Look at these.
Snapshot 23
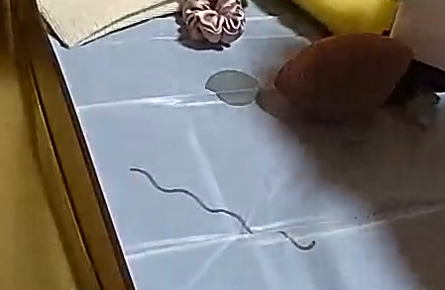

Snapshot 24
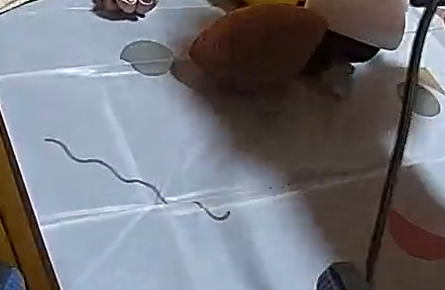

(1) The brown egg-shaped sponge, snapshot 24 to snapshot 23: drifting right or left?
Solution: right
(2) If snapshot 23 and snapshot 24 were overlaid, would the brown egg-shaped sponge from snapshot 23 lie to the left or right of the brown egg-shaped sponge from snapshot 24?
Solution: right
